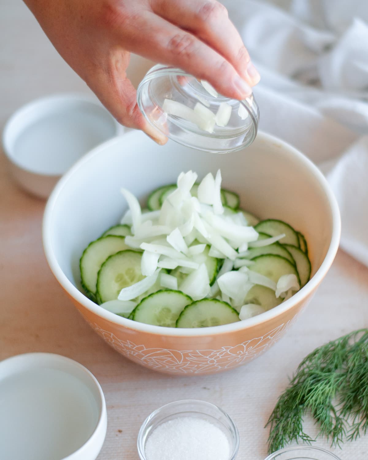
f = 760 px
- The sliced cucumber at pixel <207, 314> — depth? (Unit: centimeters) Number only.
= 45
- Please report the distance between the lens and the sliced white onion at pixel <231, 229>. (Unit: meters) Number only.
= 0.49
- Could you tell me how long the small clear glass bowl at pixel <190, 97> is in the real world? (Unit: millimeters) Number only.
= 77
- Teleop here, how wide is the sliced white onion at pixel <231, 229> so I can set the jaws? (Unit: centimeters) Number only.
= 1
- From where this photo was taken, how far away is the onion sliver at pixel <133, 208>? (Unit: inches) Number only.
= 20
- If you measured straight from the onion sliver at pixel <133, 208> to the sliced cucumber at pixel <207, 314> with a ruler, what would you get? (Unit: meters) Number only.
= 0.10
